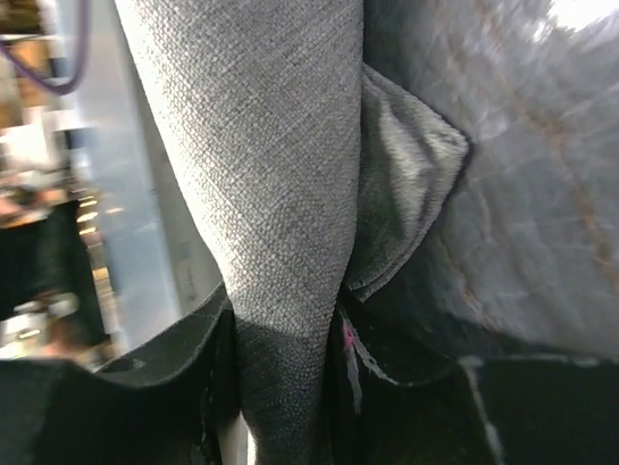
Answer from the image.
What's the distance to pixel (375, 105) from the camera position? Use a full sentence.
As far as I can tell, pixel (375, 105) is 4.3 in from the camera.
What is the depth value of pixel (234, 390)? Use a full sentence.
The camera sees pixel (234, 390) at a depth of 4.4 in.
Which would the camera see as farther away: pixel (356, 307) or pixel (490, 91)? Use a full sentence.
Comparing pixel (490, 91) and pixel (356, 307), the more distant object is pixel (356, 307).
